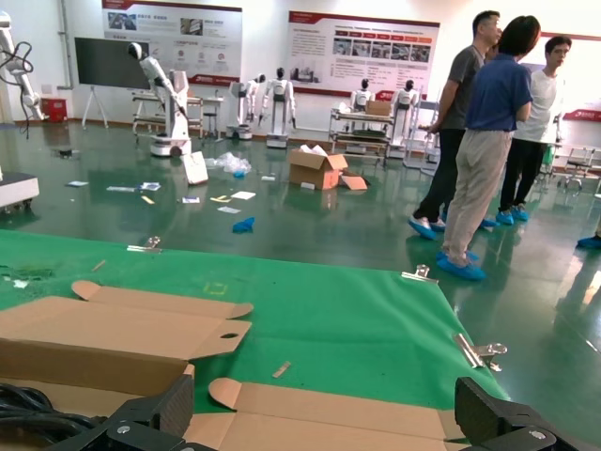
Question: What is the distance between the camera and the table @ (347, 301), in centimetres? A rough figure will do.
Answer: 67

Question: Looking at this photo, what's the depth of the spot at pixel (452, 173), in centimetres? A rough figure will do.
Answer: 289

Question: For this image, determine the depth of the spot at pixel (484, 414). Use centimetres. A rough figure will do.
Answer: 13

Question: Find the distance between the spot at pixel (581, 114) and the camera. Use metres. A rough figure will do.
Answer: 5.40

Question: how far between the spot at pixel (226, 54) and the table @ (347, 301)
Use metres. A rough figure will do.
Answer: 6.38

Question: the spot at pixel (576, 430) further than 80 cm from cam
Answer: yes

